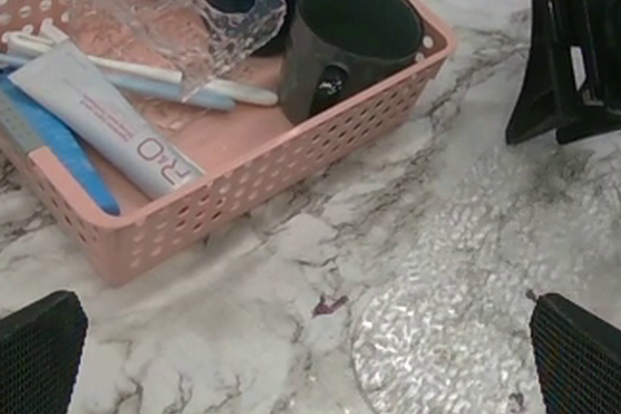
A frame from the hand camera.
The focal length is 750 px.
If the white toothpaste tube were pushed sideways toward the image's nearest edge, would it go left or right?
Left
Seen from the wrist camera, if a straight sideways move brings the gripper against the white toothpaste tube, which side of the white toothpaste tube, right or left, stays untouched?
Left
